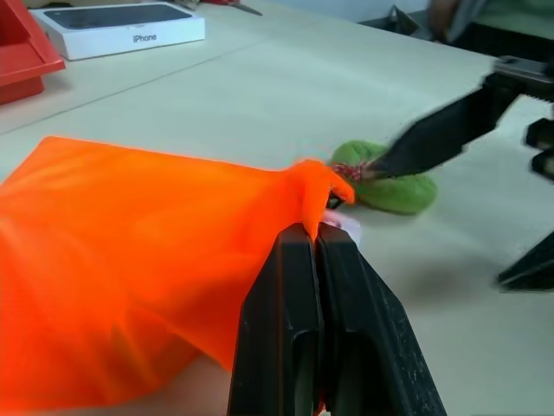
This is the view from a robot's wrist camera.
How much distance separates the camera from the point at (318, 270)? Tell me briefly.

Close to 74mm.

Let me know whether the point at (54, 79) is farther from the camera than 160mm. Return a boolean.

True

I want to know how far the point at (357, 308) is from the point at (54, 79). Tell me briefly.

Around 366mm, point to point.

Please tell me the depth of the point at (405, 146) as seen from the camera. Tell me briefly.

Approximately 166mm.

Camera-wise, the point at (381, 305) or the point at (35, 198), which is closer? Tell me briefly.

The point at (381, 305) is nearer the lens.

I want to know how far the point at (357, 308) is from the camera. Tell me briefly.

The depth is 62mm.

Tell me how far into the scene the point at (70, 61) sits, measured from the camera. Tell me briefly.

Close to 353mm.

